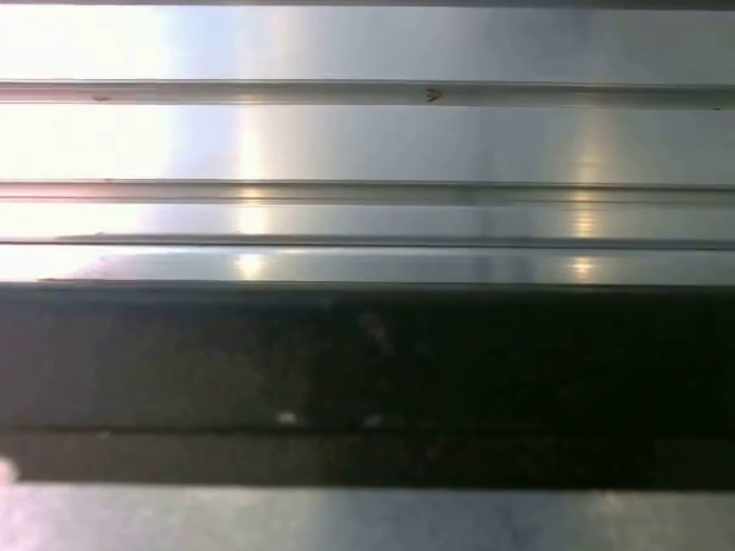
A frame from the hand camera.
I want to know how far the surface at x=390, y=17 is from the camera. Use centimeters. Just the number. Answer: 21.1
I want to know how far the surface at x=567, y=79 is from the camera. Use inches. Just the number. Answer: 8.3
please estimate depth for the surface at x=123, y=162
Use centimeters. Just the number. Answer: 22.3
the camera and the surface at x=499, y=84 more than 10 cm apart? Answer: yes
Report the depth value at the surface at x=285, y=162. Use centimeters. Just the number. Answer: 22.1
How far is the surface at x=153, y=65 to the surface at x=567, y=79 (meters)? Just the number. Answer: 0.172
